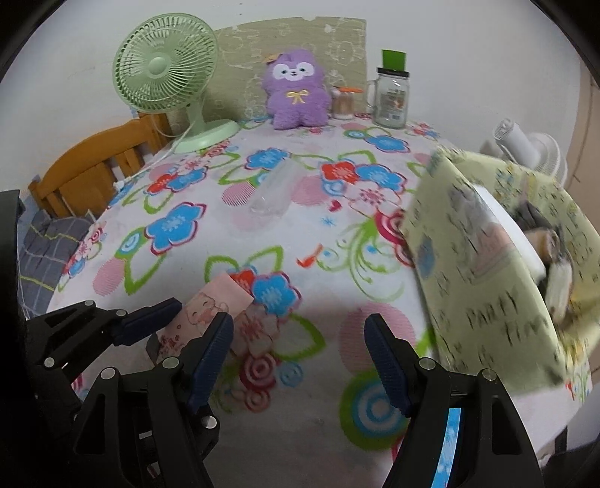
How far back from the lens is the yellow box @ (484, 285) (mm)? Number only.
84
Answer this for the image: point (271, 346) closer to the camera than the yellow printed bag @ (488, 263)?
No.
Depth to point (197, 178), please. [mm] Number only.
329
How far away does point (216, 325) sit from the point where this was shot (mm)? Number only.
102
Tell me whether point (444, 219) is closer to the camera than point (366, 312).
Yes.
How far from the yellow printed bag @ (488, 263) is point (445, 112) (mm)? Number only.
689
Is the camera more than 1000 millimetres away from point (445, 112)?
No.
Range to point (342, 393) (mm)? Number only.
127
